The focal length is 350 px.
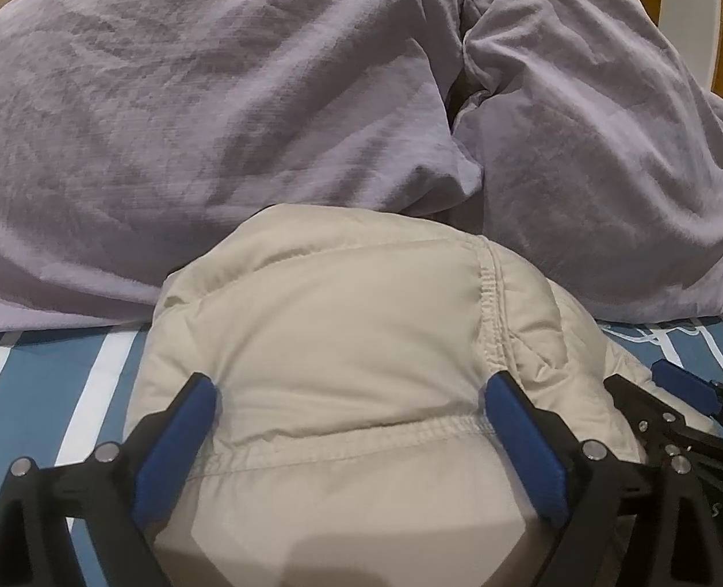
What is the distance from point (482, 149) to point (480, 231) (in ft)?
0.213

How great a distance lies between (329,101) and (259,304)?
0.517ft

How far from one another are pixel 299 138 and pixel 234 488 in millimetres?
194

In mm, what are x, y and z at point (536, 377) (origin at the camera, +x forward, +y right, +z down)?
(119, 66, 32)

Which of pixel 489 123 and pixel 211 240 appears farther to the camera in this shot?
pixel 489 123

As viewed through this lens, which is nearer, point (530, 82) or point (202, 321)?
point (202, 321)

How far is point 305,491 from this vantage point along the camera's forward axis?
0.298 ft

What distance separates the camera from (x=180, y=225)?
7.70 inches

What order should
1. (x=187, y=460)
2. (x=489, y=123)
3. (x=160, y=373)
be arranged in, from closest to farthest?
(x=187, y=460), (x=160, y=373), (x=489, y=123)

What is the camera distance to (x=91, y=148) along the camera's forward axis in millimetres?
160

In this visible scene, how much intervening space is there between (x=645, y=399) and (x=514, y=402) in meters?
0.095

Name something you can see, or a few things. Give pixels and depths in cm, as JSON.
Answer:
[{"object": "beige puffer jacket", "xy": [355, 336], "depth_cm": 11.0}]

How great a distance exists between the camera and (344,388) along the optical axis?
106 millimetres

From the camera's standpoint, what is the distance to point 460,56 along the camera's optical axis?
22.8cm

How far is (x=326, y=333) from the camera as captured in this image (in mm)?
109

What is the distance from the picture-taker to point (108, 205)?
177 millimetres

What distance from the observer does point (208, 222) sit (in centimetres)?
19.9

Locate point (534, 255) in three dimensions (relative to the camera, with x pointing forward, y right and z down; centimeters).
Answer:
(25.9, 13.9, -3.0)
